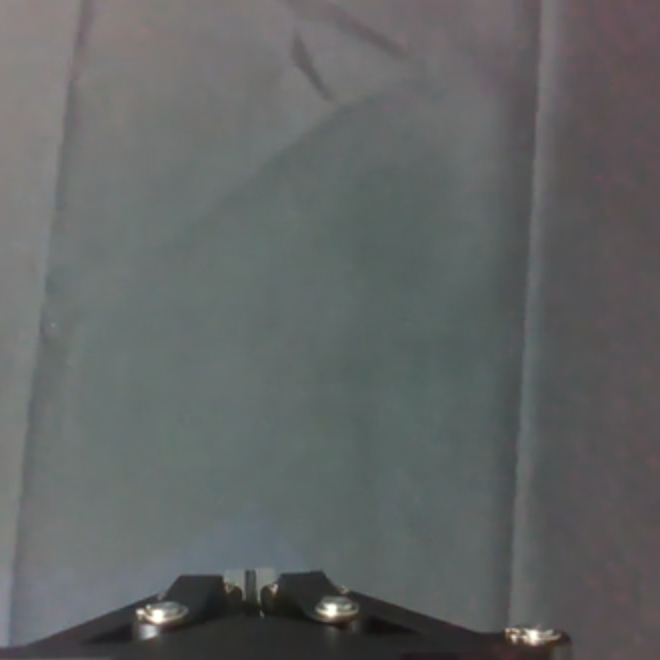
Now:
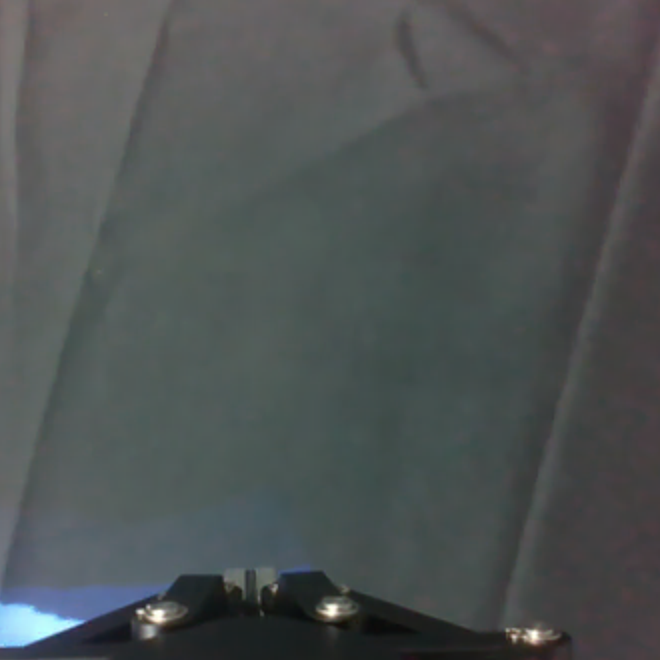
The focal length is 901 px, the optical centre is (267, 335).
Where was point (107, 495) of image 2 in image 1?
[92, 541]
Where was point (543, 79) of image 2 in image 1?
[438, 71]
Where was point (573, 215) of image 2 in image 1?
[491, 192]
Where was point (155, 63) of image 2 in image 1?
[70, 119]
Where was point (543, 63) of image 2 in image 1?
[435, 56]
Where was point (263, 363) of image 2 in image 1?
[222, 385]
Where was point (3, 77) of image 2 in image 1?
out of view
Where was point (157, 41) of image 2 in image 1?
[68, 98]
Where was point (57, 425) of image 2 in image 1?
[32, 481]
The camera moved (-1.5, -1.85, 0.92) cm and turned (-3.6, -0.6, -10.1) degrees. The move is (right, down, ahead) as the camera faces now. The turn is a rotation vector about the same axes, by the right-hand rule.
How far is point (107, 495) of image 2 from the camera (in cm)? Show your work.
Match in image 1: (92, 541)
Lens distortion: small
Corrected for the turn = (92, 541) rotated by (3.6, 0.6, 10.1) degrees = (76, 450)
Shift in y = 450 - 495 = -45 px
Pixels from centre = 450 - 335 = 115 px
Depth = (focal length * move down - pixels from centre * move ahead) / shift = (901 * (-1.85) - 115 * 0.92) / (-45) = (-1666.85 - 105.8) / (-45) = -1772.65 / (-45) = 39.4 cm
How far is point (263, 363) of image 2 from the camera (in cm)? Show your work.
Match in image 1: (222, 385)
Lens distortion: small
Corrected for the turn = (222, 385) rotated by (3.6, 0.6, 10.1) degrees = (228, 321)
Shift in y = 321 - 363 = -42 px
Pixels from centre = 321 - 335 = -14 px
Depth = (focal length * move down - pixels from centre * move ahead) / shift = (901 * (-1.85) - (-14) * 0.92) / (-42) = (-1666.85 - (-12.88)) / (-42) = -1653.97 / (-42) = 39.4 cm
